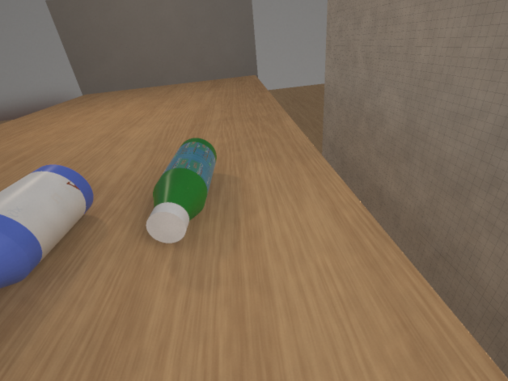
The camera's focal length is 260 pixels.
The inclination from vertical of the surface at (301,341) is 90°.
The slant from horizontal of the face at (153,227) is 90°.
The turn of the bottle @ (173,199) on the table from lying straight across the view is 89°.
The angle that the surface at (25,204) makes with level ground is 41°.
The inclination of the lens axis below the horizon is 30°.
